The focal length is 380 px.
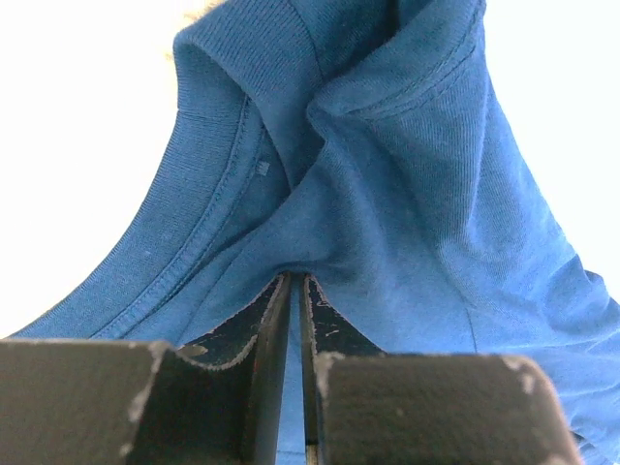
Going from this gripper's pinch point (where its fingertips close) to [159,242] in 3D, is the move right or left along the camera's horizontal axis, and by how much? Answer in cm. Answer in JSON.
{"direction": "left", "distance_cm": 4.5}

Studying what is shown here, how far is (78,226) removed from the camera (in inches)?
4.69

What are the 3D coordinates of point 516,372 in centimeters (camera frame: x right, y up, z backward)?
(1.8, -1.2, -3.3)

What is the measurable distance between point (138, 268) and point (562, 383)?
0.988ft

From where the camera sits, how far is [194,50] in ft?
0.33

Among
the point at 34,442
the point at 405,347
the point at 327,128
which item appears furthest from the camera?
the point at 405,347

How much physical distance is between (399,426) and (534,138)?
15.6 cm

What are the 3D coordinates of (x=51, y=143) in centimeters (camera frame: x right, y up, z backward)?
(-7.1, 2.5, -10.4)

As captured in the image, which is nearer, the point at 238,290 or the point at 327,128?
the point at 327,128

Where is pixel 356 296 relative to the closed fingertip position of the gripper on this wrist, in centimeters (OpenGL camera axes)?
(2.6, -0.9, -1.2)

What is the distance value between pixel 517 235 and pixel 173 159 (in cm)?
13.9

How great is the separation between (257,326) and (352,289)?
75mm

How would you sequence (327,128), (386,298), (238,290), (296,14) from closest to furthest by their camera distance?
(296,14) < (327,128) < (238,290) < (386,298)

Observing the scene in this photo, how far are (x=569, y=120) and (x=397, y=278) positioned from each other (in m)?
0.09

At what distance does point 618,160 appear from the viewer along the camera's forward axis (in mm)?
172

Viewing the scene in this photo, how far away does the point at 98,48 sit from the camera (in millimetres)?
95

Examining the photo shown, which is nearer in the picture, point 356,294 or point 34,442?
point 34,442

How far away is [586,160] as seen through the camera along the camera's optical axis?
166 millimetres

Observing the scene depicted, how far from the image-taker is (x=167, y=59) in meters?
0.10

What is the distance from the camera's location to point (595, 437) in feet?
1.14

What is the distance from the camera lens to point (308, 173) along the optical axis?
4.98 inches

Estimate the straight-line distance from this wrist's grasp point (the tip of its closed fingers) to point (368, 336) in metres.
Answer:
0.06

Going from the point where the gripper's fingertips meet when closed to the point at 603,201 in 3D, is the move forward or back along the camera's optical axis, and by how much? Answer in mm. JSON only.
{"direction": "forward", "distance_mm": 36}

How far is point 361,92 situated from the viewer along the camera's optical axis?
0.11 metres

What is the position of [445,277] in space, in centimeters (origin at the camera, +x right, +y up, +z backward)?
(6.2, -1.9, -17.2)

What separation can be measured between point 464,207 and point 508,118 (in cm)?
3.8
